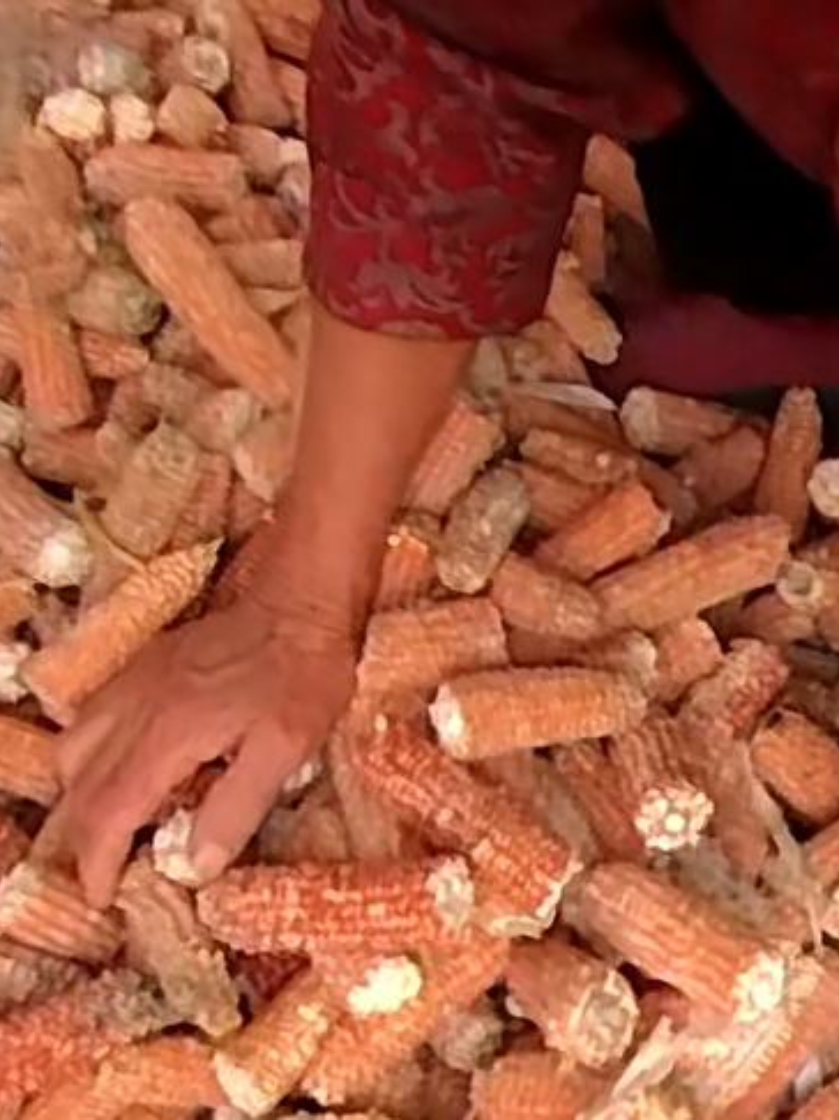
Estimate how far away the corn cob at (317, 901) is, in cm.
49.3
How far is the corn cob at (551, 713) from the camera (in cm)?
52.4
